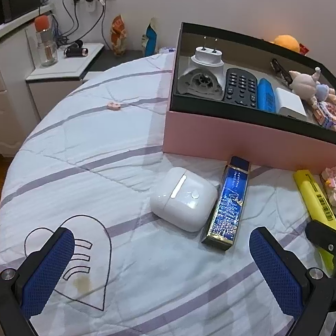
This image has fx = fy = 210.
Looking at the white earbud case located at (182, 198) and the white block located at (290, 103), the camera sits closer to the white earbud case.
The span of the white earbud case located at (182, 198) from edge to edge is 0.041 meters.
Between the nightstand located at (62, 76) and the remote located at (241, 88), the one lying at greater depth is the nightstand.
